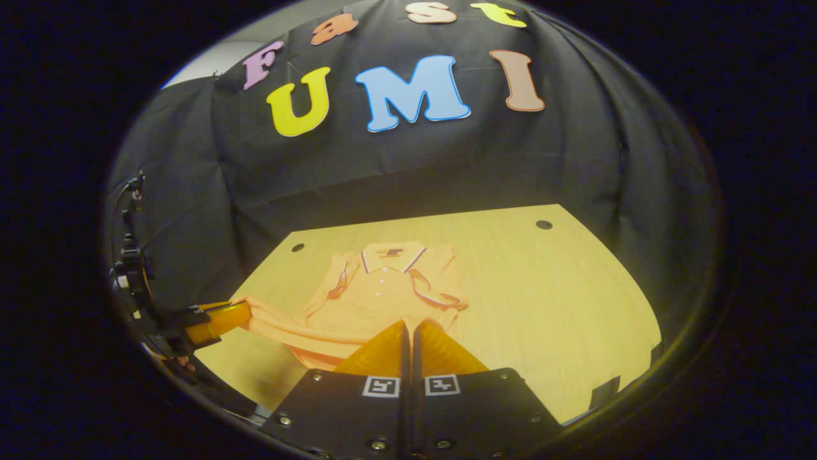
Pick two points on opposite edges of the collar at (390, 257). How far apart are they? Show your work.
Actual span ≈ 15.2 cm
Endpoints: (362, 258), (420, 256)
Apparent span = √((420 - 362)² + (258 - 256)²) = 58 px
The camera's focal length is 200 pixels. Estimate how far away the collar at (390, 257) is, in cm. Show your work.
Depth = focal length × actual span / apparent span = 200 × 15.2 / 58 = 52.4 cm
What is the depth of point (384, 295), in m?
0.407
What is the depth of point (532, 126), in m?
0.502
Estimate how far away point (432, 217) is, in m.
0.681
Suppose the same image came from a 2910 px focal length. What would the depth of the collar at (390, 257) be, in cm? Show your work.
Depth = focal length × actual span / apparent span = 2910 × 15.2 / 58 = 762.6 cm
